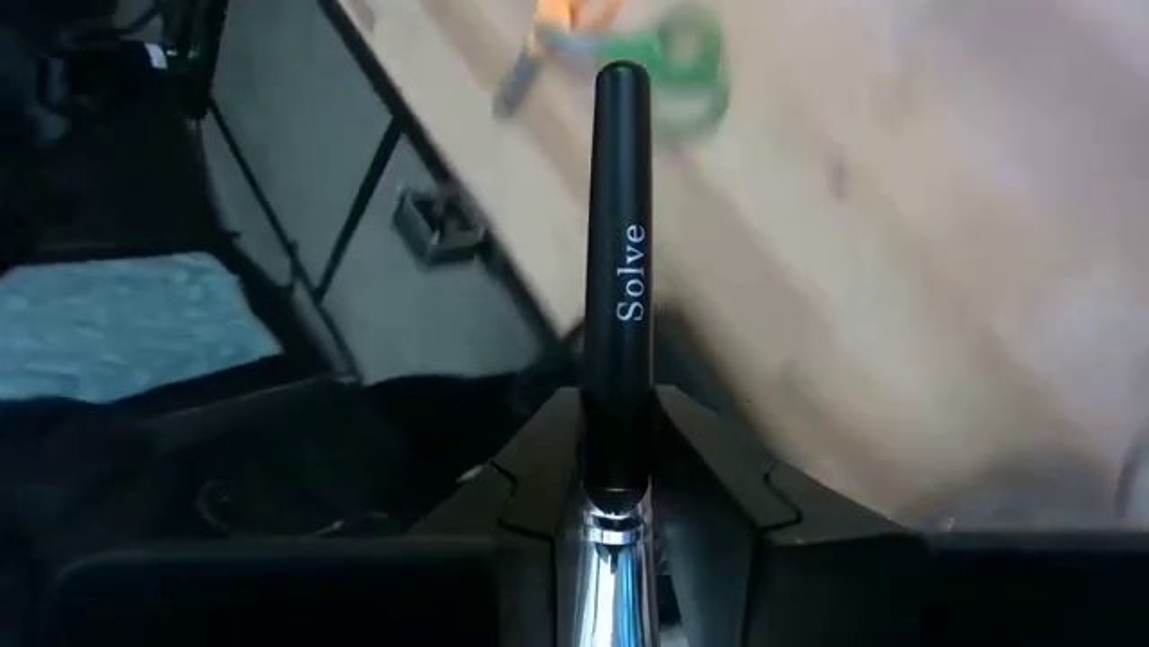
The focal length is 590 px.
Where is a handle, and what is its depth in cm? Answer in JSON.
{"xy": [620, 234], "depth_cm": 10.1}
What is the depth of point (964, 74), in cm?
22.0
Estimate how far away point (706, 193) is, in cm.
29.7
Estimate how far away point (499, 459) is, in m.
0.08
